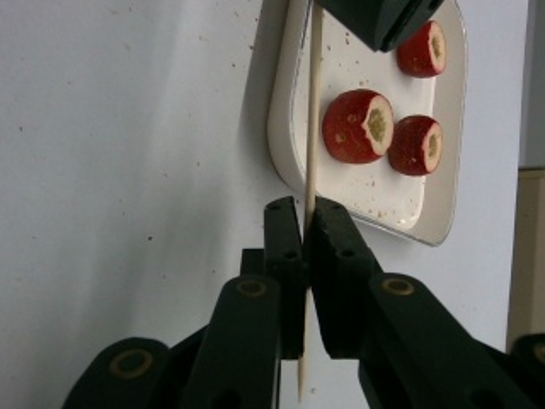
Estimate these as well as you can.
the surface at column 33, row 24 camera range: 8.6 centimetres
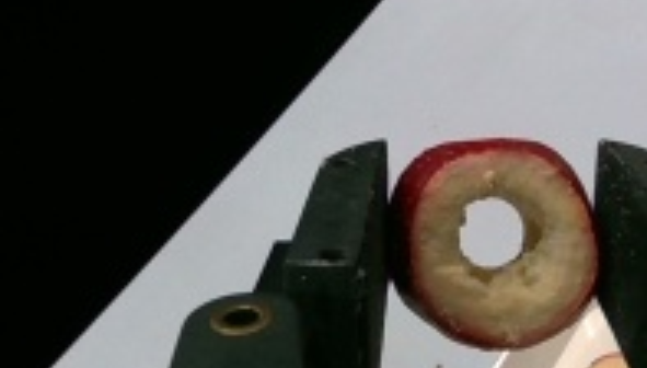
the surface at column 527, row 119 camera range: 35.2 centimetres
